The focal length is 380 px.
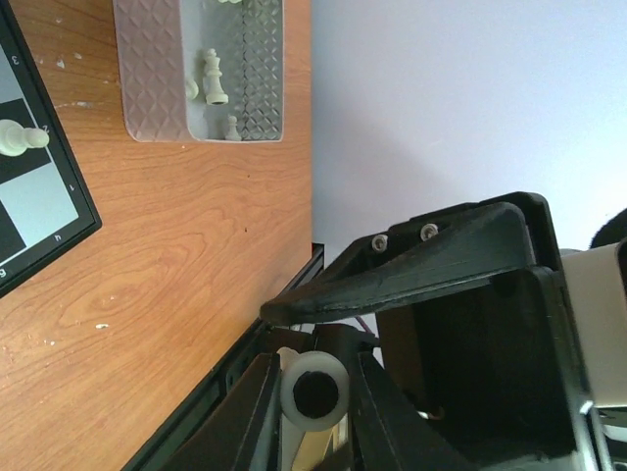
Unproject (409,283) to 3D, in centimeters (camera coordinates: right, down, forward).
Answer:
(2.5, 1.2, 9.9)

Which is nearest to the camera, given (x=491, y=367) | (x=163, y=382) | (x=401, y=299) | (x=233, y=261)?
(x=401, y=299)

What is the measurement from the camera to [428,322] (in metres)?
0.148

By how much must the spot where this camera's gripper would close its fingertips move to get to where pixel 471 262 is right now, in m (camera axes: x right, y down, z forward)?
(0.044, -0.028, 0.012)

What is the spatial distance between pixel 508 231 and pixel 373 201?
61.9cm

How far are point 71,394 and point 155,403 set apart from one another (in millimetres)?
91

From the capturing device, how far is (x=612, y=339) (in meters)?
0.117

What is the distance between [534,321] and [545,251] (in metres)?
0.026

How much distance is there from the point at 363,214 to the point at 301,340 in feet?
1.093

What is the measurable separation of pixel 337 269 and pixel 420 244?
2.9cm

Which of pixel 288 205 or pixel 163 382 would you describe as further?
pixel 288 205

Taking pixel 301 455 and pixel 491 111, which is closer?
pixel 491 111

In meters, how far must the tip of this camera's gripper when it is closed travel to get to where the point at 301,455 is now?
0.706

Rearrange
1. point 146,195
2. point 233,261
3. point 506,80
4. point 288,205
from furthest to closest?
point 506,80, point 288,205, point 233,261, point 146,195

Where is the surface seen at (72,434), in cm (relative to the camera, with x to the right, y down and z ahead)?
(-14.9, 12.4, 23.7)

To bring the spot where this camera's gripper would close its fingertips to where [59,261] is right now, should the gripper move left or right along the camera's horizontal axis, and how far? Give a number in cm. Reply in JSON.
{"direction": "left", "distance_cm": 14.6}

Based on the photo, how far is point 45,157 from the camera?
0.623 ft

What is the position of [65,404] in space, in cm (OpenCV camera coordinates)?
(-14.9, 10.2, 23.0)

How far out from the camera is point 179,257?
330 mm

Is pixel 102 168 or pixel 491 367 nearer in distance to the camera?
pixel 491 367

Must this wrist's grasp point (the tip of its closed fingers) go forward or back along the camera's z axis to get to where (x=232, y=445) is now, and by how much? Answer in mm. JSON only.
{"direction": "back", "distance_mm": 41}

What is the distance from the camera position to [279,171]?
533 millimetres

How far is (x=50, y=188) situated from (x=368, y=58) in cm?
59.3

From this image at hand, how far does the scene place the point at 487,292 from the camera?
0.128 metres

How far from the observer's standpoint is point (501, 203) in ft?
0.388

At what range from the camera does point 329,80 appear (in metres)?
0.687

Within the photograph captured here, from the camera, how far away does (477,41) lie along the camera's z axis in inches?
23.99
